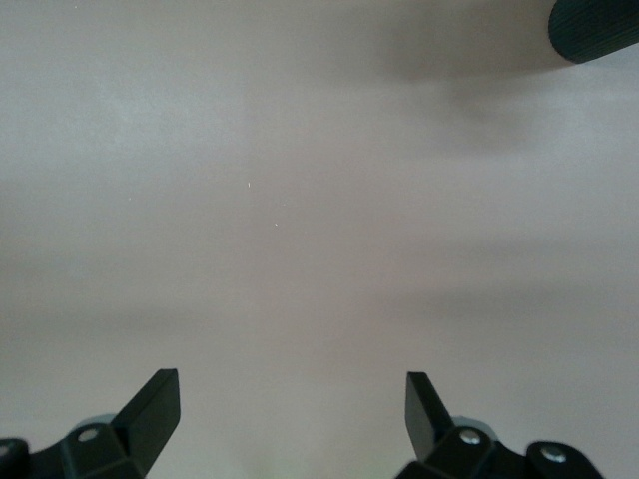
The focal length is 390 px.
The surface at <113, 131> is at a depth of 533 millimetres.
The z-distance from the camera to the surface at <368, 154> is 537 millimetres.
The segment joining the surface at <113, 131> and the surface at <225, 66> has a length of 181 millimetres.
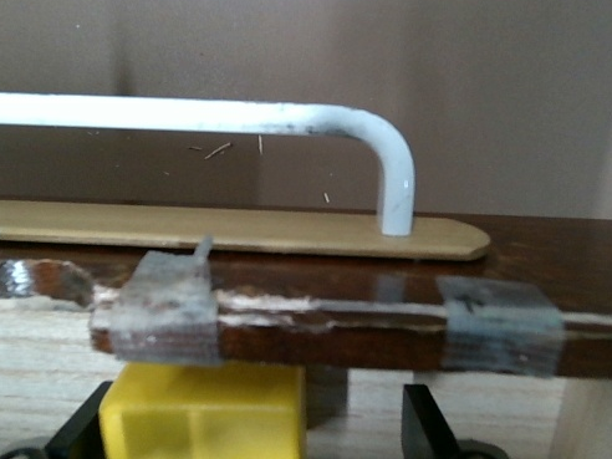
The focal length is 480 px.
The surface at <41, 187> is at a depth of 275 millimetres.
The z-distance from the camera to the surface at <370, 373> is 169 millimetres.
The segment joining the surface at <370, 373> and the surface at <41, 187> has a length of 219 millimetres.
